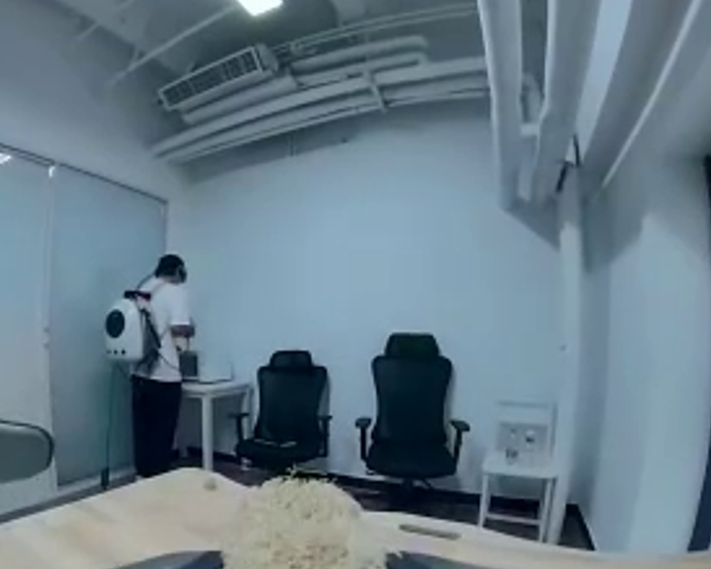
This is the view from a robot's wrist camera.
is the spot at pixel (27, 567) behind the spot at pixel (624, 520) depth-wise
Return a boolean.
False
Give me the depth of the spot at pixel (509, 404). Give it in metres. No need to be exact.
2.3
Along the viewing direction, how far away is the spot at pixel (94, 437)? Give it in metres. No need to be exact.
2.4
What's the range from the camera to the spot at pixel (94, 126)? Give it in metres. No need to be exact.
2.6
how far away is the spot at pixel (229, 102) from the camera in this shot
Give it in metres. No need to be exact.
2.8
